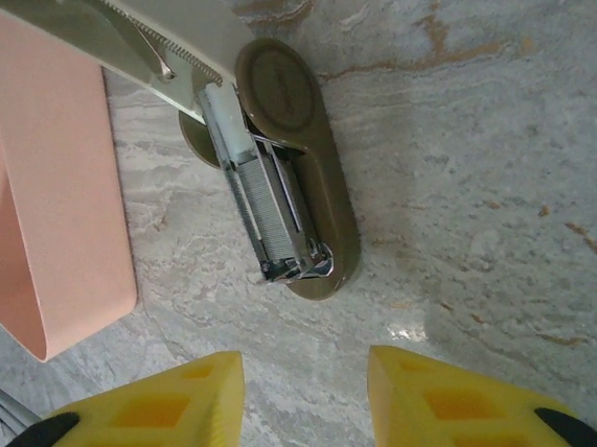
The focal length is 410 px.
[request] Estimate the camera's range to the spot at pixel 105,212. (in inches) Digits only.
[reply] 7.2
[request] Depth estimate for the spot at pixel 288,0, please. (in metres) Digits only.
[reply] 0.105
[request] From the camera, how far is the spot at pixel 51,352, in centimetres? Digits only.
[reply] 17.2
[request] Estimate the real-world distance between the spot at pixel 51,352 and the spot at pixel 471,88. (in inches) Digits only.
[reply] 7.3
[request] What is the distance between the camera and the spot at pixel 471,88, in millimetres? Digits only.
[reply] 80
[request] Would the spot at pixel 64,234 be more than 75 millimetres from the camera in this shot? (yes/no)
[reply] yes
